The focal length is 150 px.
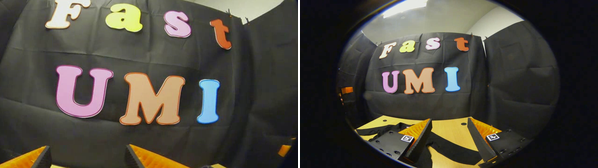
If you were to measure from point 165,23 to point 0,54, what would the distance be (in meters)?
1.07

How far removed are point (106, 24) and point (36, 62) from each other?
491 mm

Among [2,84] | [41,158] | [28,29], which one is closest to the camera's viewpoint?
[41,158]

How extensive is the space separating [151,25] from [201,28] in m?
0.38

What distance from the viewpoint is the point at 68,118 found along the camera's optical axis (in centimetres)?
63.3

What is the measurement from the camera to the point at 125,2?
863 mm

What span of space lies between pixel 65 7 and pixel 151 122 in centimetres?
97.2

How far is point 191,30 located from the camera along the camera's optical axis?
0.91 m

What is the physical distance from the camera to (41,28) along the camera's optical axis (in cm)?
68.9

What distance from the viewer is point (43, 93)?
62.1cm

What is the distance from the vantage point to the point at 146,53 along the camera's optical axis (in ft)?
2.62

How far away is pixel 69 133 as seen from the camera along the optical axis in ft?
2.02

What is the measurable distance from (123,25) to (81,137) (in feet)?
2.42

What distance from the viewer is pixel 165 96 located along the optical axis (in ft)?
2.53

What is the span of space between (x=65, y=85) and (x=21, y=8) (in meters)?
0.78

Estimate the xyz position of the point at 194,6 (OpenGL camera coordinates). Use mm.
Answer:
(428, 658, -1006)

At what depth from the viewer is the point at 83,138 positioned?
633 millimetres

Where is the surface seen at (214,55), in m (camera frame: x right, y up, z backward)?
(0.456, 0.196, -0.916)

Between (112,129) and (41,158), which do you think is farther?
(112,129)

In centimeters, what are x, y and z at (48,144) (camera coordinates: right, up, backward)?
(-46.5, -36.2, -56.5)

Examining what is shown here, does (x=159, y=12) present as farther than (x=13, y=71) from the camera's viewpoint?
Yes

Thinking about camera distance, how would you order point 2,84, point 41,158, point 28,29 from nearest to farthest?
point 41,158
point 2,84
point 28,29
